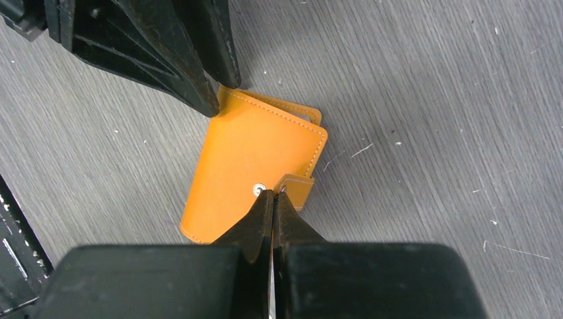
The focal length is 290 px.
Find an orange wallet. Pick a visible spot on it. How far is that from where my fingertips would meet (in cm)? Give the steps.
Where the fingertips would meet: pixel (272, 198), depth ≈ 14.9 cm
Orange wallet: pixel (266, 137), depth ≈ 18.3 cm
Forward = object depth − fingertip depth = 18.3 − 14.9 = 3.4 cm
Right of the fingertips ≈ -0.4 cm
Down from the fingertips ≈ -3.4 cm
Straight-line distance = √(forward² + right² + down²) = √(3.4² + (-0.4)² + (-3.4)²) = 4.8 cm
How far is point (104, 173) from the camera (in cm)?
22.0
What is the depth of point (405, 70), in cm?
18.9
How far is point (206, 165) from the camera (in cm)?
19.4
